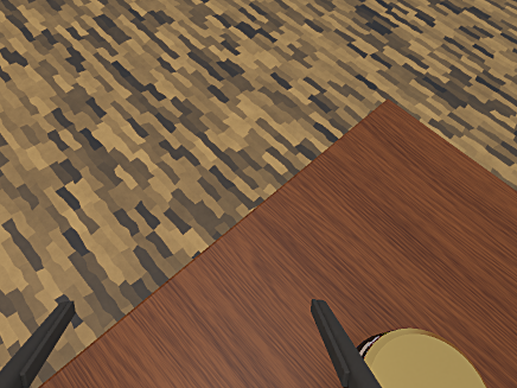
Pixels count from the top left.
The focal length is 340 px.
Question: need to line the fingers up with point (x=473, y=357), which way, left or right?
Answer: right

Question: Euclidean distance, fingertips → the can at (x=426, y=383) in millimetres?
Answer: roughly 177 millimeters

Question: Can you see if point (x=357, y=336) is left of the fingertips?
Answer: no

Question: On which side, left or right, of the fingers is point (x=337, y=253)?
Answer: right

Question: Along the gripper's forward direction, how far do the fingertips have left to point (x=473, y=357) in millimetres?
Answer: roughly 90 millimeters

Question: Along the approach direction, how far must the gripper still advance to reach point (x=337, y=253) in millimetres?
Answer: roughly 144 millimeters

